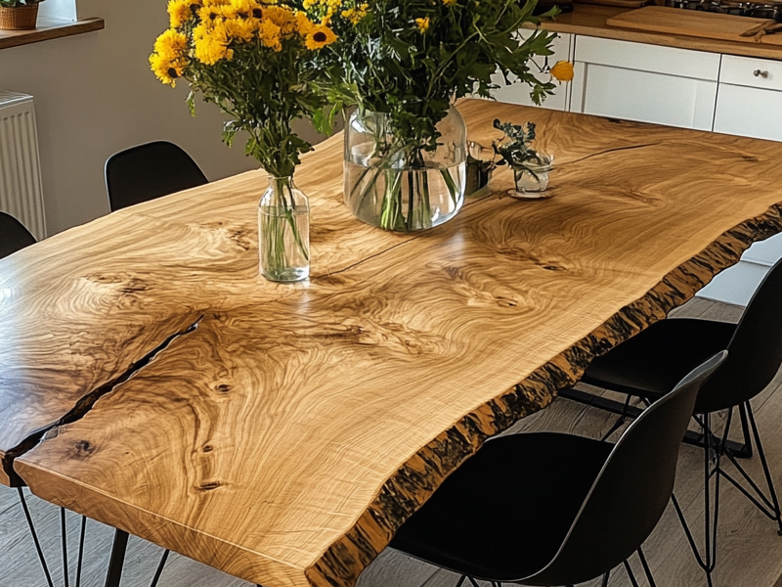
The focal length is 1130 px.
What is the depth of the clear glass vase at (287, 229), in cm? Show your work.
Opposite edges: (284, 177), (284, 282)
Actual span ≈ 19.6 cm
Span in the image = 282 - 177 = 105 px
Depth = focal length × actual span / span in the image = 1130 × 19.6 / 105 = 210.9 cm
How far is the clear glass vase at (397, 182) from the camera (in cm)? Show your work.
Opposite edges: (384, 114), (385, 229)
Actual span ≈ 24.3 cm
Span in the image = √((385 - 384)² + (229 - 114)²) = 115 px
Depth = focal length × actual span / span in the image = 1130 × 24.3 / 115 = 238.8 cm
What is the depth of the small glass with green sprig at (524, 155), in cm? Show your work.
Opposite edges: (527, 121), (527, 198)
Actual span ≈ 17.9 cm
Span in the image = 198 - 121 = 77 px
Depth = focal length × actual span / span in the image = 1130 × 17.9 / 77 = 262.7 cm
